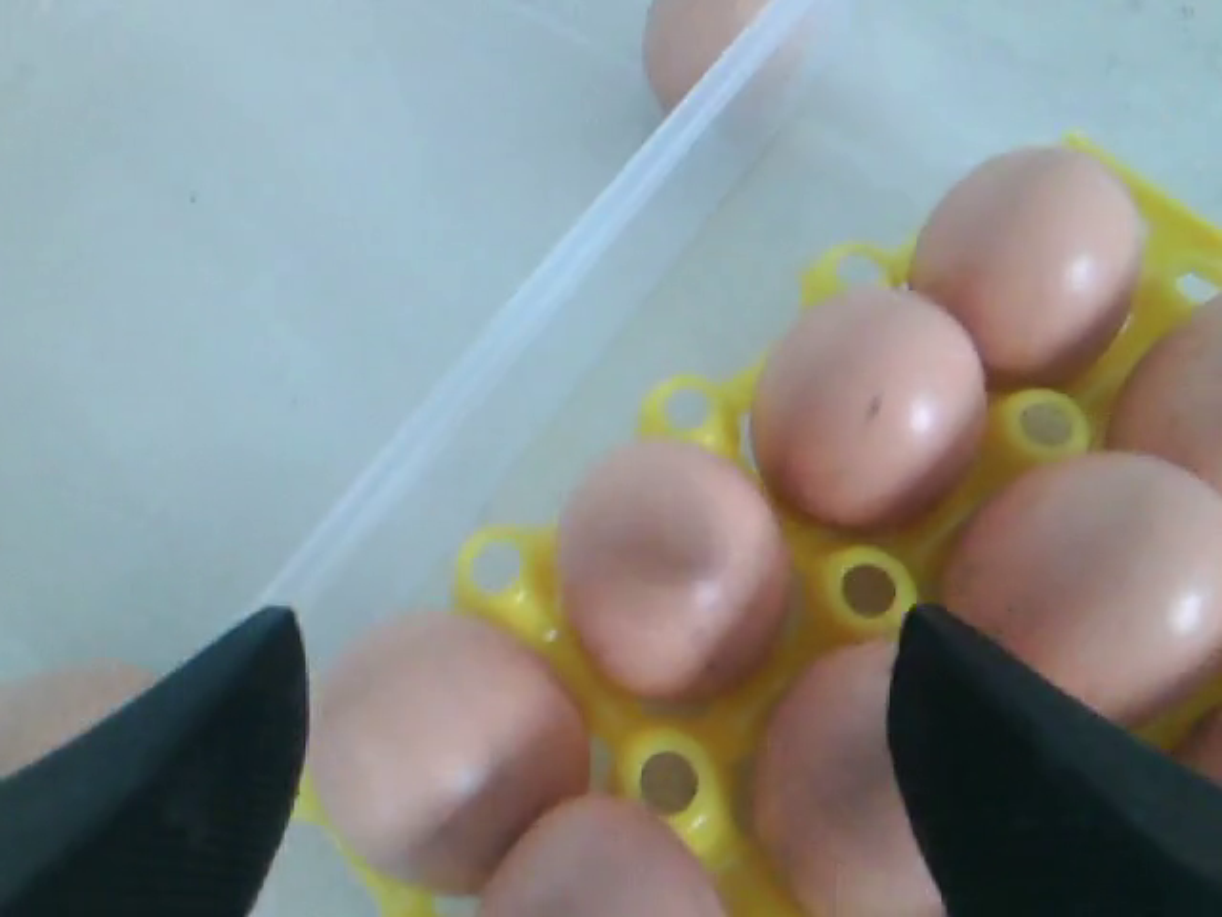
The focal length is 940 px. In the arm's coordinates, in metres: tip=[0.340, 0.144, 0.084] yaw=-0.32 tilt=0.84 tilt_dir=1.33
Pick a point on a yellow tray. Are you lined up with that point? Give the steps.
Yellow tray: at (676, 759)
Spot straight below the gripper: (620, 728)
Gap right in the image ≈ 0.009 m
Gap up in the image ≈ -0.004 m
Image right, in the arm's axes = (cos(yaw), sin(yaw)) = (cos(-0.32), sin(-0.32)) = (0.949, -0.315)
Image up, in the arm's axes = (-sin(yaw), cos(yaw)) = (0.315, 0.949)
Move = gap right × image right + gap up × image up = 0.009 × (0.949, -0.315) + (-0.004) × (0.315, 0.949) = (0.007, -0.007) m
New position = tip + move = (0.340, 0.144) + (0.007, -0.007) = (0.347, 0.137) m
Length of the move = √(0.007² + (-0.007)²) = 0.010 m
Lined up (within 0.02 m)? 0.010 < 0.02, so yes
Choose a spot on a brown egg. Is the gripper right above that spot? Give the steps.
Brown egg: at (447, 736)
Spot straight below the gripper: (620, 728)
Gap right in the image ≈ -0.028 m
Gap up in the image ≈ -0.003 m
Image right, in the arm's axes = (cos(yaw), sin(yaw)) = (cos(-0.32), sin(-0.32)) = (0.949, -0.315)
Image up, in the arm's axes = (-sin(yaw), cos(yaw)) = (0.315, 0.949)
Move = gap right × image right + gap up × image up = -0.028 × (0.949, -0.315) + (-0.003) × (0.315, 0.949) = (-0.028, 0.006) m
New position = tip + move = (0.340, 0.144) + (-0.028, 0.006) = (0.312, 0.150) m
Length of the move = √((-0.028)² + 0.006²) = 0.029 m
Lined up (within 0.02 m)? 0.029 ≥ 0.02, so no
